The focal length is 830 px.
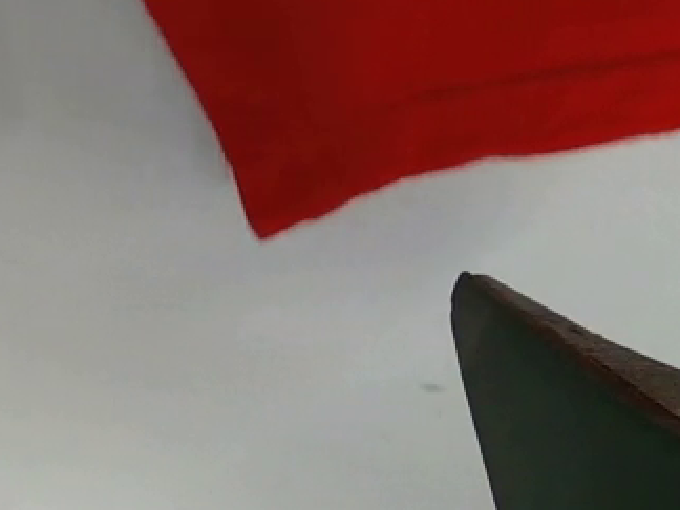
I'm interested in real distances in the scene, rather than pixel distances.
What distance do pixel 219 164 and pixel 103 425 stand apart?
14.1 cm

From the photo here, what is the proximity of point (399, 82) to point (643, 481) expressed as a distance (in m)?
0.091

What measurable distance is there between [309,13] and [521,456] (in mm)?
83

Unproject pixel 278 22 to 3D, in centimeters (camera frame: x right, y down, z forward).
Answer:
(-1.2, -4.3, 15.1)

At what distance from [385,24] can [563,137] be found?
43mm

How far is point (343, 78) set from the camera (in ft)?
0.524

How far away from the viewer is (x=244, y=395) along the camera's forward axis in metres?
0.259

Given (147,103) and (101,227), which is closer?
(147,103)

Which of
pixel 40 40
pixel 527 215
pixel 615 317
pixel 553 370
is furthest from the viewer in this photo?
pixel 615 317

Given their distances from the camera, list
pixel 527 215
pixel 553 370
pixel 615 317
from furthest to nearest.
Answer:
pixel 615 317 → pixel 527 215 → pixel 553 370

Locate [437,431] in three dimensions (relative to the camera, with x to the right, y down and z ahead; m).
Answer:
(0.029, 0.053, 0.263)

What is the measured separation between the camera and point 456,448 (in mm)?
269

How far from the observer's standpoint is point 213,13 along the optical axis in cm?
15.0

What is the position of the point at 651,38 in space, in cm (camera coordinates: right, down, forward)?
(5.4, -3.8, 15.0)

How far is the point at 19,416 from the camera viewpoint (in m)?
0.288

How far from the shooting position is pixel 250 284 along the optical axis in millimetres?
216

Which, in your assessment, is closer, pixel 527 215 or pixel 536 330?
pixel 536 330

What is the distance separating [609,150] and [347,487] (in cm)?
17.2

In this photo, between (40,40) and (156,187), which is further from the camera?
(156,187)

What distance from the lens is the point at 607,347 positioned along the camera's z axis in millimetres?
114

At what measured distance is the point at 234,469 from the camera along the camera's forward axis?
11.84 inches

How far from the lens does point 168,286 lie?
22.0 centimetres

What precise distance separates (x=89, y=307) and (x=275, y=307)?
55mm
